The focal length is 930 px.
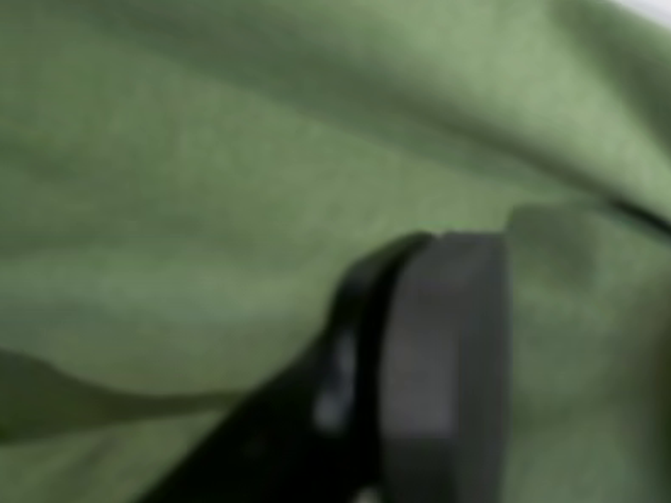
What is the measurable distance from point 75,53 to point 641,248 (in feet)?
0.277

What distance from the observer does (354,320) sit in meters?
0.089

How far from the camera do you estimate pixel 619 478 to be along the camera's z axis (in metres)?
0.107

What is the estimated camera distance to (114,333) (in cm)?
14.6

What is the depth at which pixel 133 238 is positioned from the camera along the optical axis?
144 mm

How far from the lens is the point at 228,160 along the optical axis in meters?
0.136

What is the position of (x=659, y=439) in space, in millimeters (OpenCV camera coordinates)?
(38, 22, 105)

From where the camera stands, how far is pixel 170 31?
13.9 centimetres

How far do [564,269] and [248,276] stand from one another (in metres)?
0.045

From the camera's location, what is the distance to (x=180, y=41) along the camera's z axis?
0.138 meters

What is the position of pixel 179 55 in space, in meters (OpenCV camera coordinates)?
(-0.019, -0.026, 0.139)

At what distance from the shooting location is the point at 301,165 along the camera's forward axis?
5.16 inches

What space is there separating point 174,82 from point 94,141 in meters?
0.015

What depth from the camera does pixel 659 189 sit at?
0.106m

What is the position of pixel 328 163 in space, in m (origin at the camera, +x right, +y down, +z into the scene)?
(0.000, -0.011, 0.129)
